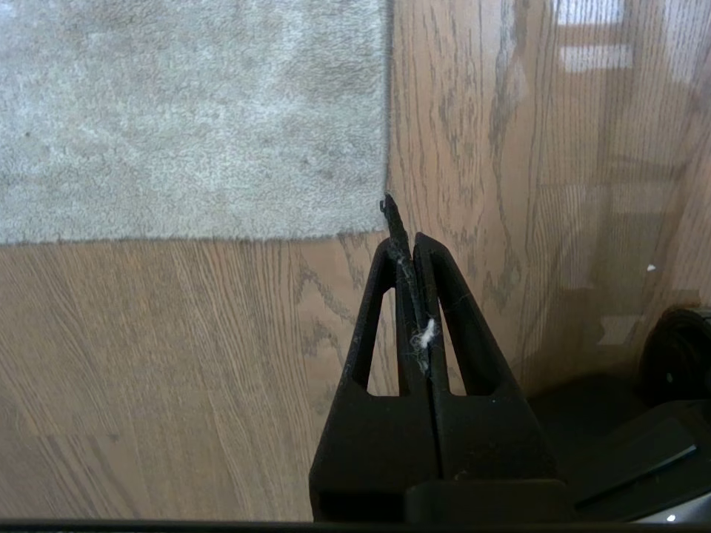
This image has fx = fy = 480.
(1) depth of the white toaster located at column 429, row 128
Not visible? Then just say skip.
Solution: skip
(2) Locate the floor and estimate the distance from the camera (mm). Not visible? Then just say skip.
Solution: column 117, row 355, 589 millimeters
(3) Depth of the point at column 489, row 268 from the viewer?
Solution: 515 millimeters
